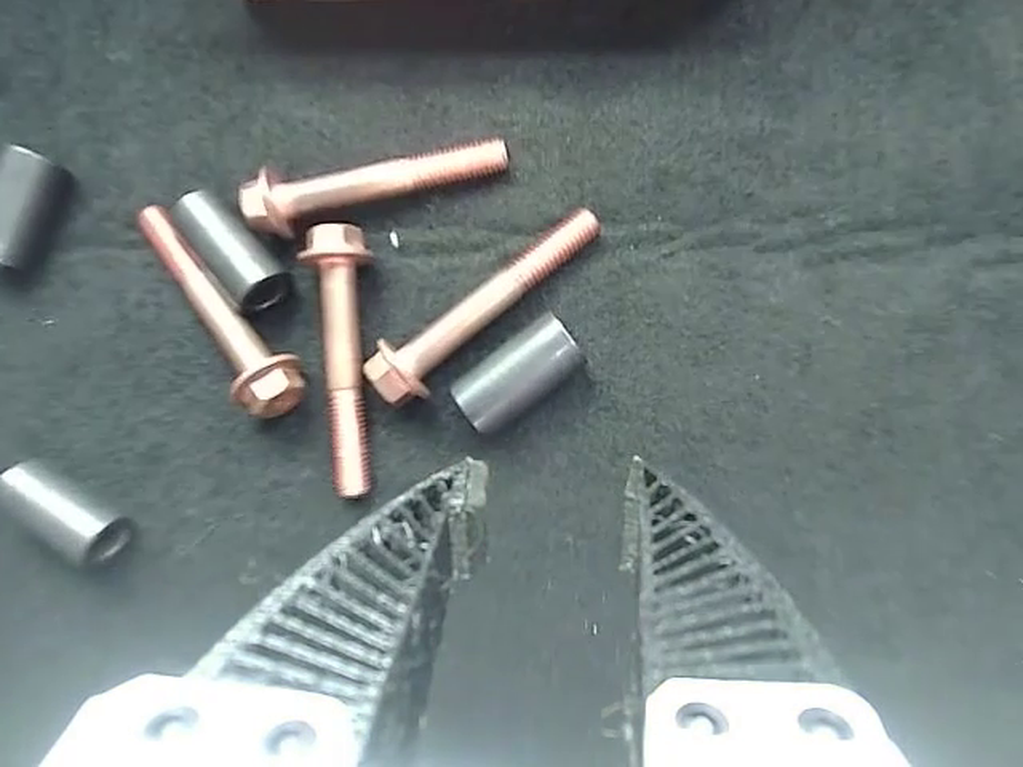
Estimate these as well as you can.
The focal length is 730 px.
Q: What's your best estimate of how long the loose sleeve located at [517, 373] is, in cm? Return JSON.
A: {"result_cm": 3.6}
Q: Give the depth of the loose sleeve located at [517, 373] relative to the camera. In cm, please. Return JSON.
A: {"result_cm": 19.6}
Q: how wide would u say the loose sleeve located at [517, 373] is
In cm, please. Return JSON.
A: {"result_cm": 1.8}
